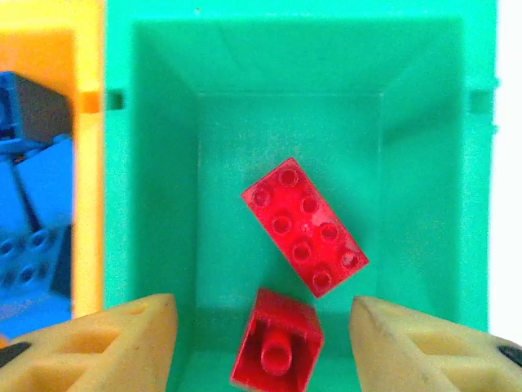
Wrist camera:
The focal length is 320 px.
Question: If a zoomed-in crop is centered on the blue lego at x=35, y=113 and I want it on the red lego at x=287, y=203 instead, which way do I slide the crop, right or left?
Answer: Right.

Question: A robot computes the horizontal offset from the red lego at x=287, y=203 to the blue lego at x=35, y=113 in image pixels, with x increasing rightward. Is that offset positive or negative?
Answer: Negative.

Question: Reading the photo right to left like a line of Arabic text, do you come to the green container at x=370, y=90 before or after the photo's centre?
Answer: Before.

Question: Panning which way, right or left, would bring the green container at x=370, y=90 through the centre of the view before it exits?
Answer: Right.

